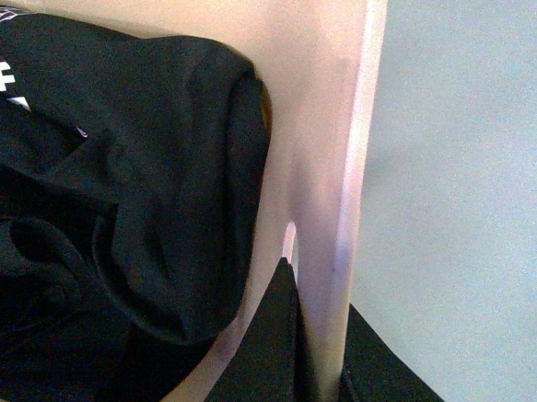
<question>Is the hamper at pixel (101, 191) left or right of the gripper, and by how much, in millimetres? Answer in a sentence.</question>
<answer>Taken left-right from the claw, the hamper at pixel (101, 191) is located 101 millimetres to the left.</answer>
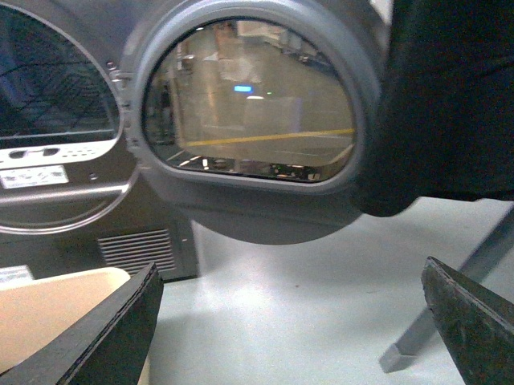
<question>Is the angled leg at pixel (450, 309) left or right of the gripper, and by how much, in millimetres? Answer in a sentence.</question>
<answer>Taken left-right from the claw, the angled leg at pixel (450, 309) is located 44 millimetres to the right.</answer>
